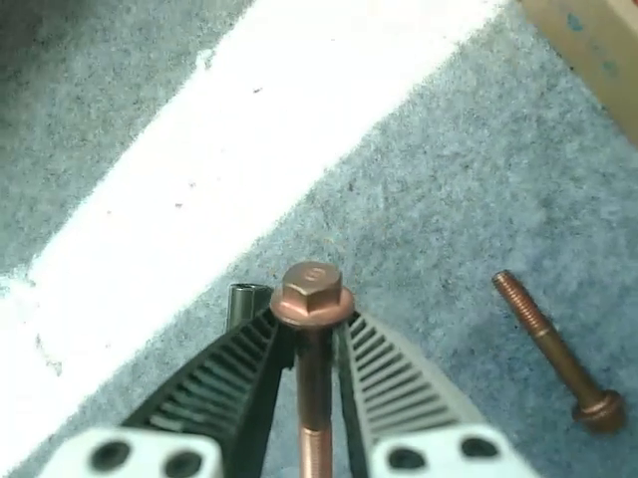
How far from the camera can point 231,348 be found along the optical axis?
10.1 cm

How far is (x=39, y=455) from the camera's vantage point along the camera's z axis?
267 mm

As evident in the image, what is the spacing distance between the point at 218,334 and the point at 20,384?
0.445 feet

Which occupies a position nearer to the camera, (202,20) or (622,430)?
(622,430)

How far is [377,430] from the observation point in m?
0.08

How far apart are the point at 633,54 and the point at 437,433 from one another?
146mm

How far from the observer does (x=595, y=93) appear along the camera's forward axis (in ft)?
0.61

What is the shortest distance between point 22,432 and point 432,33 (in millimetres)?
321

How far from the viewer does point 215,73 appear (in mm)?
240

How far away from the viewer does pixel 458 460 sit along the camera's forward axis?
68 mm

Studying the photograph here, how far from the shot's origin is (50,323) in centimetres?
26.5

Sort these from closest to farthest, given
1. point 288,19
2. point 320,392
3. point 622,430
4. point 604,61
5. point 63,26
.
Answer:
point 320,392 → point 604,61 → point 622,430 → point 288,19 → point 63,26

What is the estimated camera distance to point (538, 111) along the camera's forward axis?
20.1cm

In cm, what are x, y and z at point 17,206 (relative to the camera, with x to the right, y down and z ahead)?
(-18.2, -1.9, 27.2)

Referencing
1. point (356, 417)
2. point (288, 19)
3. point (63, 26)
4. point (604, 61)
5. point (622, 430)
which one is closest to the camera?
point (356, 417)

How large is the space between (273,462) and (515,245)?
160mm

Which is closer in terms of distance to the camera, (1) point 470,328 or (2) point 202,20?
(1) point 470,328

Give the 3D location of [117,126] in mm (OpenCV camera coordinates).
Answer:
(-114, -63, 255)

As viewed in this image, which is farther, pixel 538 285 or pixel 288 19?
pixel 288 19

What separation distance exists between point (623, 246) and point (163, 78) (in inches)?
9.47

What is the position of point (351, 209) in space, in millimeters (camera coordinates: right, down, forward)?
(16, -14, 221)

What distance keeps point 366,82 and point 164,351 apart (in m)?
0.18

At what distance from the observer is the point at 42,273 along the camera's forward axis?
0.875 feet
